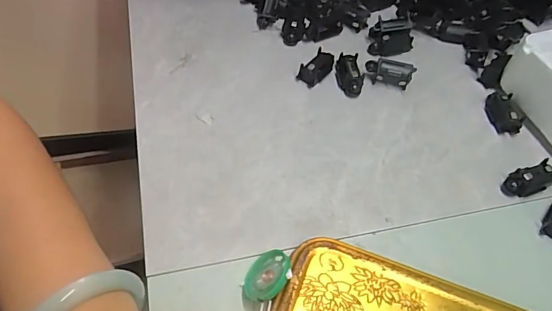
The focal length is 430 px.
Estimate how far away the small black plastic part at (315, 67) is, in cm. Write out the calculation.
Edges: (330, 53), (302, 81)
Actual span ≈ 3.0 cm
Span in pixels = sqrt((330 - 302)^2 + (81 - 53)^2) = 40 px
Distance = focal length * actual span / span in pixels = 430 * 3.0 / 40 = 32.2 cm
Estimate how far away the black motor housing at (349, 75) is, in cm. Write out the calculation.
Edges: (349, 54), (349, 97)
Actual span ≈ 3.3 cm
Span in pixels = 97 - 54 = 43 px
Distance = focal length * actual span / span in pixels = 430 * 3.3 / 43 = 33.0 cm
